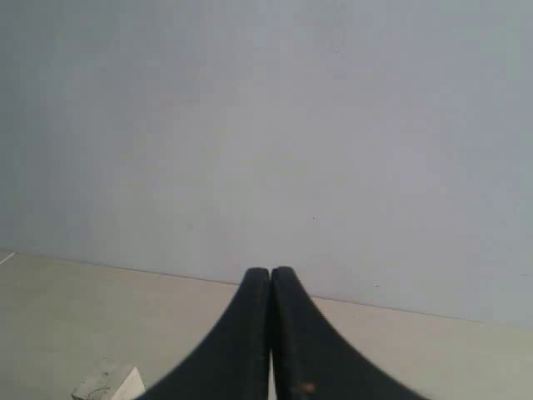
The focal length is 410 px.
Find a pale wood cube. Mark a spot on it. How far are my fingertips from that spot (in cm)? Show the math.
Where the fingertips would meet: pixel (270, 298), depth ≈ 12.0 cm
Pale wood cube: pixel (108, 382), depth ≈ 37.5 cm
Ahead = object depth - fingertip depth = 37.5 - 12.0 = 25.5 cm
Right of the fingertips ≈ -14.3 cm
Down from the fingertips ≈ 14.6 cm
Distance = sqrt(ahead^2 + right^2 + down^2) = sqrt(25.5^2 + (-14.3)^2 + 14.6^2) = 32.7 cm
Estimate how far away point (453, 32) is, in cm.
46.6
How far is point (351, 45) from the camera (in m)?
0.508
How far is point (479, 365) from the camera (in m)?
0.578
